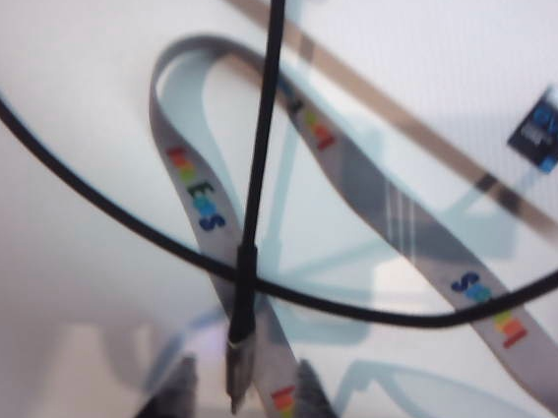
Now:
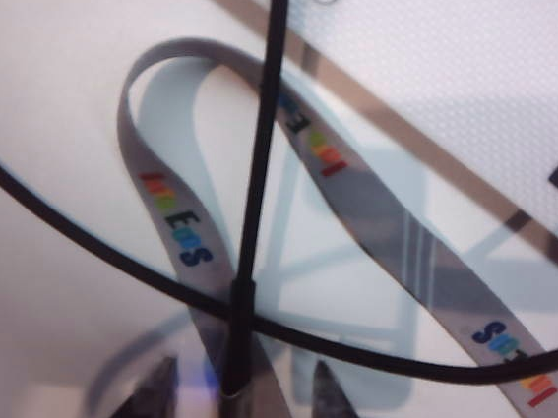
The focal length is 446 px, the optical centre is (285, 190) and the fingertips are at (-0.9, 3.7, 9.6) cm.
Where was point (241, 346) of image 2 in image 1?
[245, 303]
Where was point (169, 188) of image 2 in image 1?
[189, 161]
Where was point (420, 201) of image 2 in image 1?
[399, 168]
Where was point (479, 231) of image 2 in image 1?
[454, 193]
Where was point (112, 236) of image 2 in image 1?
[142, 206]
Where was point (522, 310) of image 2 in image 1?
[492, 261]
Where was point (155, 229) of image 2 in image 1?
[179, 198]
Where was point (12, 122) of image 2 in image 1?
[56, 107]
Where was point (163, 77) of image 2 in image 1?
[184, 66]
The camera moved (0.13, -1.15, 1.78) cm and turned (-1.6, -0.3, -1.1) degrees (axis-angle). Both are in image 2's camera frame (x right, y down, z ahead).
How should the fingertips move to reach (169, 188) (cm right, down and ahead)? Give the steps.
Match in image 1: (189, 161)
Lens distortion: small
Without the rotation = (189, 161) rotated by (1.6, 0.3, 1.1) degrees = (192, 147)
Shift in y = 147 - 188 = -41 px
Pixels from centre = 147 - 190 = -43 px
Depth = (focal length · move down - pixels from centre · move ahead) / shift = (446 · (-1.15) - (-43) · 1.78) / (-41) = (-512.9 - (-76.54)) / (-41) = -436.36 / (-41) = 10.6 cm
Right of the camera = (x - centre x) · depth / focal length = (169 - 285) · 10.6 / 446 = -2.8 cm
Down from the camera = (y - centre y) · depth / focal length = (188 - 190) · 10.6 / 446 = 0.0 cm
Offset = (right, down, depth) - fingertips = (-2.8, 0.0, 10.6) - (-0.9, 3.7, 9.6) = (-1.9, -3.7, 1.0) cm
Between the fingers? no
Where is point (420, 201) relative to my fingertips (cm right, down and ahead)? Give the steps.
Match in image 1: (399, 168)
Lens distortion: small
Without the rotation = (399, 168) rotated by (1.6, 0.3, 1.1) degrees = (402, 158)
Shift in y = 158 - 201 = -43 px
Pixels from centre = 158 - 190 = -32 px
Depth = (focal length · move down - pixels from centre · move ahead) / shift = (446 · (-1.15) - (-32) · 1.78) / (-43) = (-512.9 - (-56.96)) / (-43) = -455.94 / (-43) = 10.6 cm
Right of the camera = (x - centre x) · depth / focal length = (420 - 285) · 10.6 / 446 = 3.2 cm
Down from the camera = (y - centre y) · depth / focal length = (201 - 190) · 10.6 / 446 = 0.3 cm
Offset = (right, down, depth) - fingertips = (3.2, 0.3, 10.6) - (-0.9, 3.7, 9.6) = (4.1, -3.4, 1.0) cm
Between the fingers? no
